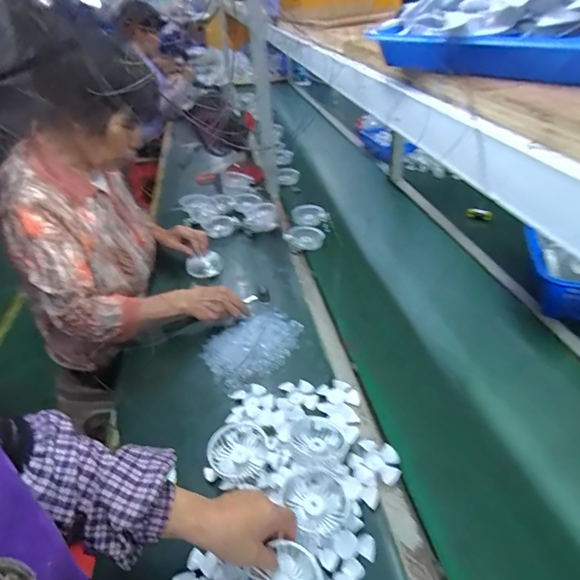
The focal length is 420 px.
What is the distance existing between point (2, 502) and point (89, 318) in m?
0.64

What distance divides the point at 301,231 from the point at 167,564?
89.4cm

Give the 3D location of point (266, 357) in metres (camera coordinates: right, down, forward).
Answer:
(-0.048, 0.137, 0.843)

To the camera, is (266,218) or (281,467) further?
(266,218)

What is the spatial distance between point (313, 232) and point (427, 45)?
2.888 ft

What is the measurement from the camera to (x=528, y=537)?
569 mm

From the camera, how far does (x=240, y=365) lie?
0.83m

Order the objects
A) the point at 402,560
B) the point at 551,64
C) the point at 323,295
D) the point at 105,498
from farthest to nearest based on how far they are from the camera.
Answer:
the point at 323,295
the point at 402,560
the point at 105,498
the point at 551,64

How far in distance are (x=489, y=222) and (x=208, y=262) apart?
0.85m

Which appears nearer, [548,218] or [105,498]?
[548,218]

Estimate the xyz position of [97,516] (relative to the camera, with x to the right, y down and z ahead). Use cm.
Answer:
(-18.2, 21.4, 38.9)

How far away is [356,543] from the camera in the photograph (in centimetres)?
55.3

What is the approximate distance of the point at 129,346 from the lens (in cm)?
92.2

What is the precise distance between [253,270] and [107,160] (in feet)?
1.45

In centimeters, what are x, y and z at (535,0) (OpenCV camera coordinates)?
(16.7, -19.8, 28.6)

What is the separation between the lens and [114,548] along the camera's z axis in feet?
1.28

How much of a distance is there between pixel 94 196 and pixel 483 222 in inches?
43.63

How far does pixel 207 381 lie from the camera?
0.81 m

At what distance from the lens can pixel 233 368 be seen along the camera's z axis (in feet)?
2.72

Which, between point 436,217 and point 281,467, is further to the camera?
point 436,217

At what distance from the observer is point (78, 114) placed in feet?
2.87

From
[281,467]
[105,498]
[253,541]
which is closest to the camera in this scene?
[105,498]

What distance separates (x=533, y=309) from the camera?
951 millimetres
